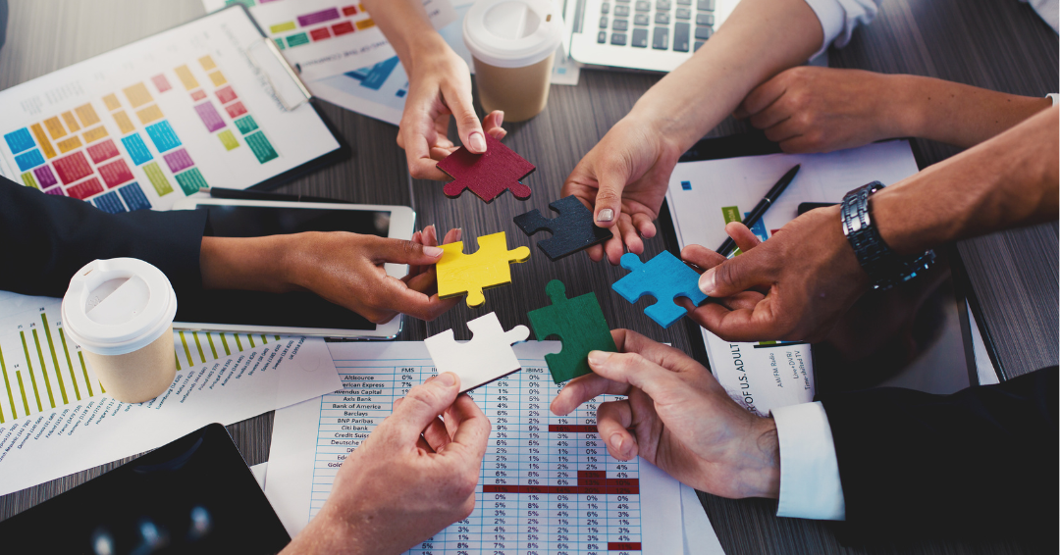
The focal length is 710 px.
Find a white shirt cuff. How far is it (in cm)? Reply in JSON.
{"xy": [808, 464], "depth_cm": 48.2}
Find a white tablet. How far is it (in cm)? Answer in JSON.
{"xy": [293, 303], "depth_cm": 57.3}
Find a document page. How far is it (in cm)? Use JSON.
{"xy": [732, 202], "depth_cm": 61.2}
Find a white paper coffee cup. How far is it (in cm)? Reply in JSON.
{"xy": [124, 326], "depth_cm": 45.4}
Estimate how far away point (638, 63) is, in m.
0.678
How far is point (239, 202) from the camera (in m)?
0.606
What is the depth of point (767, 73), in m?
0.655
